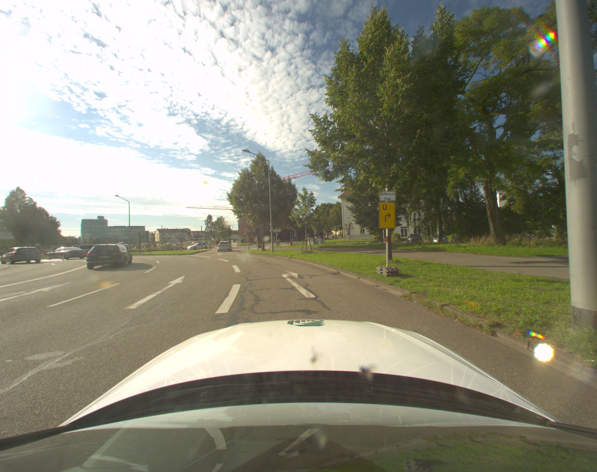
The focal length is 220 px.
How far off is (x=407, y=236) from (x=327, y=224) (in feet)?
93.5

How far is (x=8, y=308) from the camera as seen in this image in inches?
211

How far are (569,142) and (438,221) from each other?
69.5 feet

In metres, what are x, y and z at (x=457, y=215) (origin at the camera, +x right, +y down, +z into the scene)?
(15.61, -1.95, 22.49)

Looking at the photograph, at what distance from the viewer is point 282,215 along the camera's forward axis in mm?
25790

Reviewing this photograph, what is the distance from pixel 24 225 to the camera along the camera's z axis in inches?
1772

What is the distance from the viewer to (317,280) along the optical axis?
7.80m

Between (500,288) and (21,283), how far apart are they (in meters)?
16.4

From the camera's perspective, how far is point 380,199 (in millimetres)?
7570

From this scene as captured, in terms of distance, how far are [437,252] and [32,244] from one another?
88.4 metres

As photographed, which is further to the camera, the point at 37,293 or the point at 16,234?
the point at 16,234

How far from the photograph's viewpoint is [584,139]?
289 centimetres

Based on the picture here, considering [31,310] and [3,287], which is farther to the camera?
[3,287]

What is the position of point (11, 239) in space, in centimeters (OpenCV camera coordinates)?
(-5181, 91, 3971)

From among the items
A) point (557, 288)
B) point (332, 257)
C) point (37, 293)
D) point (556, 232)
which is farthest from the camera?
point (556, 232)

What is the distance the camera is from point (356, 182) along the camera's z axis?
11.9m

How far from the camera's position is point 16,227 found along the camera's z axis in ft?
147

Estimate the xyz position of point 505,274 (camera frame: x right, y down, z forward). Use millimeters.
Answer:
(6464, 1244, 7116)

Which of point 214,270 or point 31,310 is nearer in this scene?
point 31,310

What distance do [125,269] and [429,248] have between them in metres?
19.7

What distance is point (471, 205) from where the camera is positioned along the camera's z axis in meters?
23.1

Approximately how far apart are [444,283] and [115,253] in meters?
16.6

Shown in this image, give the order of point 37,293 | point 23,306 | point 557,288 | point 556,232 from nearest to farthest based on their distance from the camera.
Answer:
1. point 557,288
2. point 23,306
3. point 37,293
4. point 556,232
